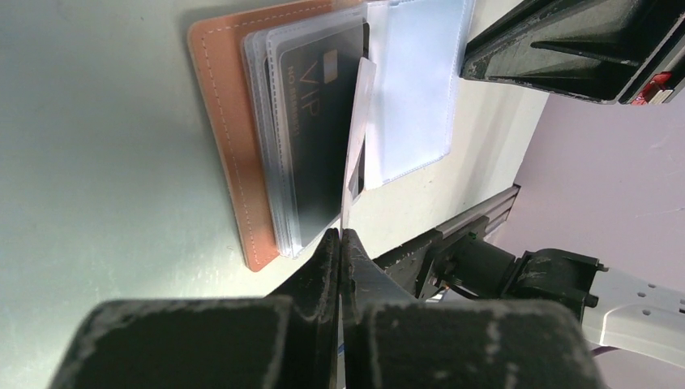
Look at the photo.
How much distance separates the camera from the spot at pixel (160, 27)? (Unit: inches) 3.7
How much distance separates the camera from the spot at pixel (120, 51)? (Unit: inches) 3.5
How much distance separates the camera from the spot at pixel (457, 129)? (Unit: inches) 11.7
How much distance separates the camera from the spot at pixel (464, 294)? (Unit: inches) 16.2
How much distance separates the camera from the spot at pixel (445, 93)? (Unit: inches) 8.2
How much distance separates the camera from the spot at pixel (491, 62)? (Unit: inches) 7.4
